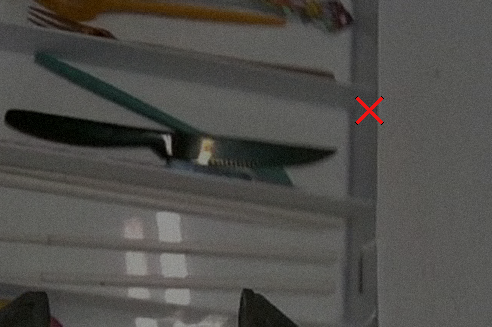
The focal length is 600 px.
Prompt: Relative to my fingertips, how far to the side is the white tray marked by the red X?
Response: 0.140 metres to the right

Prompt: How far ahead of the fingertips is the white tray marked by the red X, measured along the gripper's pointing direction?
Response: 0.240 metres

